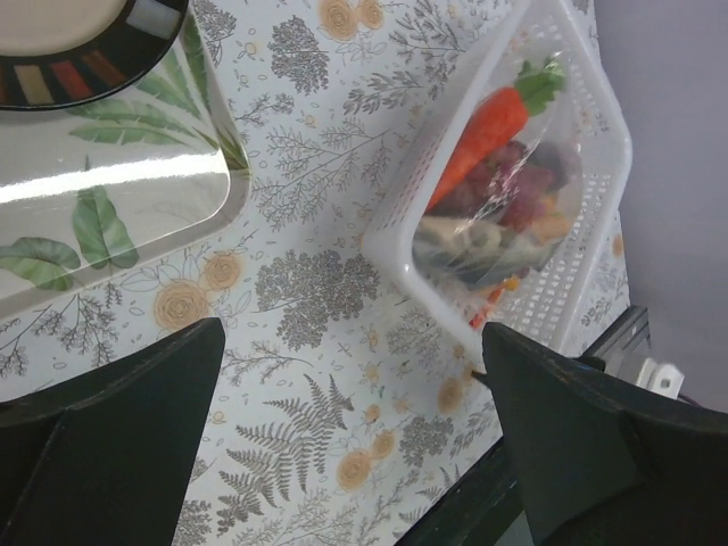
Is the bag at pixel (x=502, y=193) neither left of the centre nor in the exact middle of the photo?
Yes.
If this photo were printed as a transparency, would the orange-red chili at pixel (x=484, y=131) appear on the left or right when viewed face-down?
Left.
